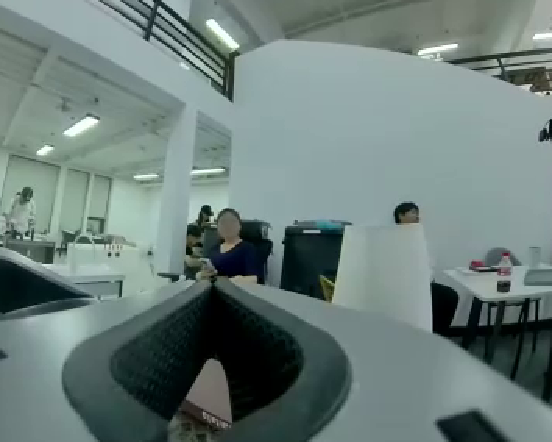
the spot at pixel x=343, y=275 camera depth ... 0.340 m
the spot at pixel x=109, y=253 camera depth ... 4.143 m
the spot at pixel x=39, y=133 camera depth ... 3.003 m
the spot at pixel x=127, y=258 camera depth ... 4.545 m
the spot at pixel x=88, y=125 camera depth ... 2.421 m
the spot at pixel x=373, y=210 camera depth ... 2.392 m
